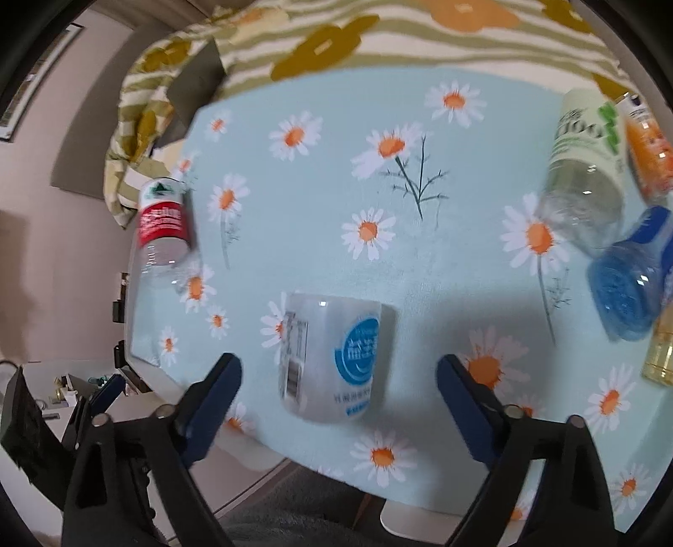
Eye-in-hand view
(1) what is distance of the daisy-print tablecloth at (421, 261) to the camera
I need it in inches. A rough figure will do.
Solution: 7 inches
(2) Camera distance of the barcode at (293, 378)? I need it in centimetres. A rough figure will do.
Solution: 14 centimetres
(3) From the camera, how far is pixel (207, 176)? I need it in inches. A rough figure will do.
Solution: 11 inches
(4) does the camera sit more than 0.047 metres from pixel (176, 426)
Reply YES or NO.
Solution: YES
